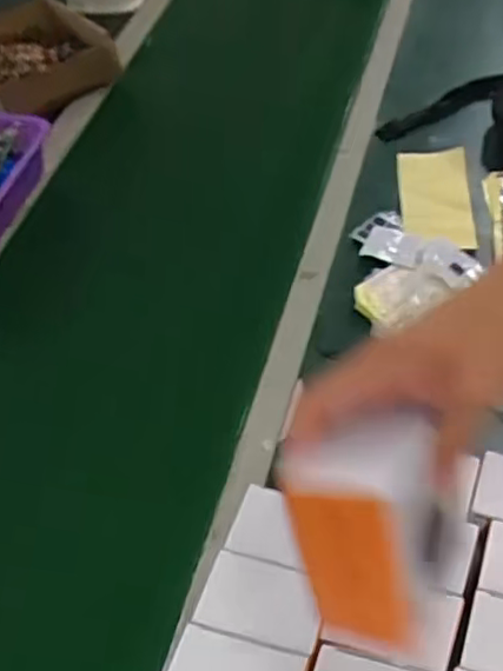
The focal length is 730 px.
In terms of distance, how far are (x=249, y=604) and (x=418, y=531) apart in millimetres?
232

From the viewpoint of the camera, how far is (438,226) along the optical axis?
3.333ft

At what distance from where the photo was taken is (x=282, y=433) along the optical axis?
0.79m

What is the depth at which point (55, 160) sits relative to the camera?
1.12 m

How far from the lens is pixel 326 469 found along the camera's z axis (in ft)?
1.20

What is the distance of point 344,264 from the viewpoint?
977 millimetres

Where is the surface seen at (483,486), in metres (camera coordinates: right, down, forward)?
(0.197, 0.128, 0.582)

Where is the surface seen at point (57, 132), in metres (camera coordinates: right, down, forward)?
(-0.261, -0.275, 1.113)

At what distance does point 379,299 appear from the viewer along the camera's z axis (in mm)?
887

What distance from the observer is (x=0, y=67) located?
129.1cm

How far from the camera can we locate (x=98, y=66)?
1.33 meters

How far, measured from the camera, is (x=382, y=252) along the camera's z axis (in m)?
0.96

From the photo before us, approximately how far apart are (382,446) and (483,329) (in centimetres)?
8.2

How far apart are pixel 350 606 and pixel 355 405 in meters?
0.11

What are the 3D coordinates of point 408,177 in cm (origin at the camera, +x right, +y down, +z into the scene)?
(23.3, -22.6, 107.1)

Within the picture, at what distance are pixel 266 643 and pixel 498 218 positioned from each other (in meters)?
0.68

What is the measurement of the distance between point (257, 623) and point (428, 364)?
0.28 m
